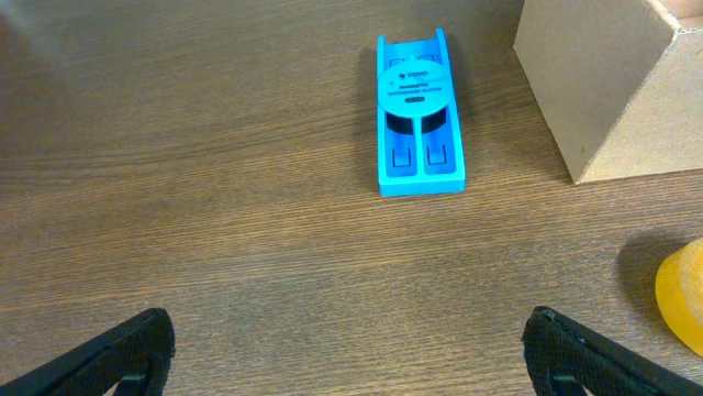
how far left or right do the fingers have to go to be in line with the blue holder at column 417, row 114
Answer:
Right: 4 centimetres
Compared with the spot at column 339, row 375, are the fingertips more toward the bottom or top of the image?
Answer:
Top
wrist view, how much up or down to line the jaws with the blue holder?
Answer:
Up: 2 centimetres
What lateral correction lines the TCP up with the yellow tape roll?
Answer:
Right: 15 centimetres
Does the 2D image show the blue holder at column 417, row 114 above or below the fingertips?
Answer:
Above
